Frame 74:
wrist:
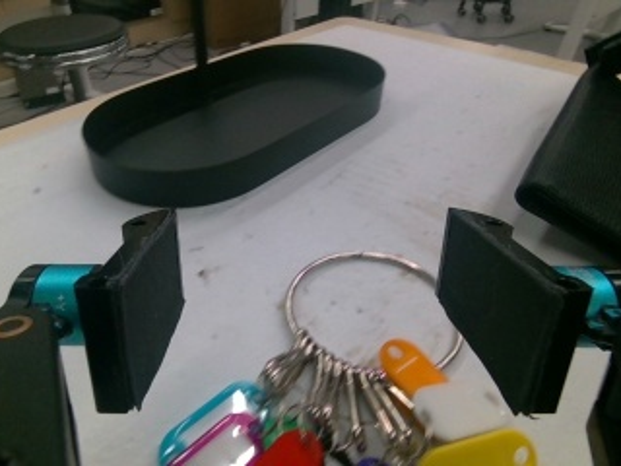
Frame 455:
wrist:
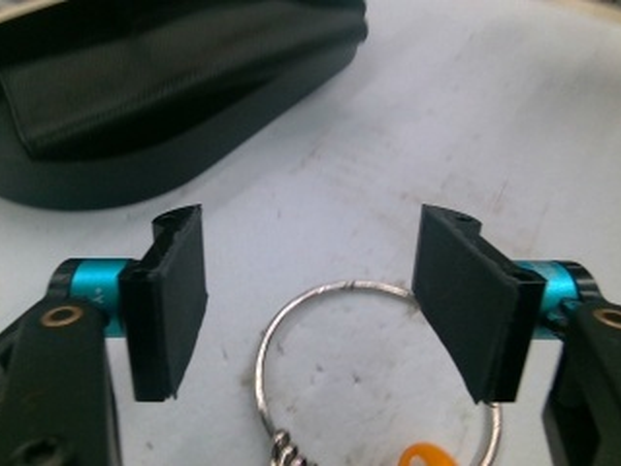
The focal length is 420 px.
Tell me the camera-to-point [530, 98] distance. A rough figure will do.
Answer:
12 inches
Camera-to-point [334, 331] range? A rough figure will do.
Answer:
7 inches
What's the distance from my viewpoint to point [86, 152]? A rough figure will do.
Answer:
7 inches
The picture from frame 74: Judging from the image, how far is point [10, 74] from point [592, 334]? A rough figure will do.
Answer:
101 inches
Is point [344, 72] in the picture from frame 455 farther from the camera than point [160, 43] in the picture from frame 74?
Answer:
no
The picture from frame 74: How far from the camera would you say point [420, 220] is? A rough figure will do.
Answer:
11 inches
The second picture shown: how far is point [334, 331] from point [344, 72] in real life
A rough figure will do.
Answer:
8 inches
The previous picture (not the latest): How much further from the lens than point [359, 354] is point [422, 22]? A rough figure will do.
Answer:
113 inches
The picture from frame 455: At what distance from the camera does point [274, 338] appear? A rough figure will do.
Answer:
6 inches
